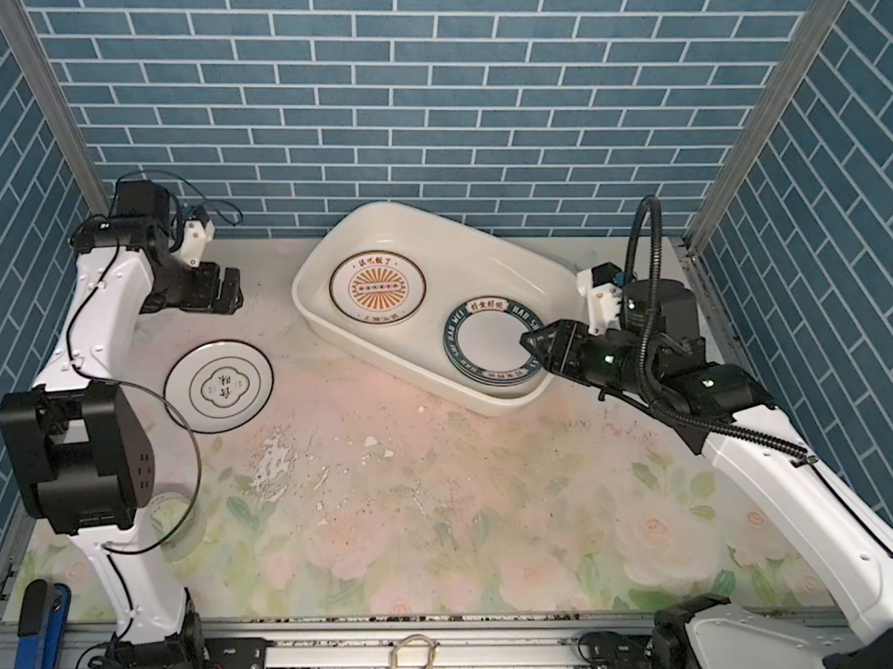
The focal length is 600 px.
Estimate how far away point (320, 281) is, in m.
1.13
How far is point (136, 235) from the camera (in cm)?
63.3
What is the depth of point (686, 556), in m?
0.85
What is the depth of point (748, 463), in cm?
51.2
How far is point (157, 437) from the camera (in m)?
0.97
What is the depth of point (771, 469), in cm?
49.5
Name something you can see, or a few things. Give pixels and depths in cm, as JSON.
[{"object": "orange sunburst plate", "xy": [372, 287], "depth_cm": 113.7}, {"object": "beige rubber band loop", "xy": [393, 650], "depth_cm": 78.3}]
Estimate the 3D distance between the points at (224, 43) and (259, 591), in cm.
80.8
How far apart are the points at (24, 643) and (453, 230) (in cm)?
88.7
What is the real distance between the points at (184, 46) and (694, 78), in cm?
83.0
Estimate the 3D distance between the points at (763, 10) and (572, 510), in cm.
80.5
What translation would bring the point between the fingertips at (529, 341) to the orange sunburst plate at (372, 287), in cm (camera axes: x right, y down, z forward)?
-21.4, -7.5, 34.1
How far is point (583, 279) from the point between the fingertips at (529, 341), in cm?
11.1
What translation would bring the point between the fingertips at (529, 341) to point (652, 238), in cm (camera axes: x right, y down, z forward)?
6.4, -11.5, -22.3
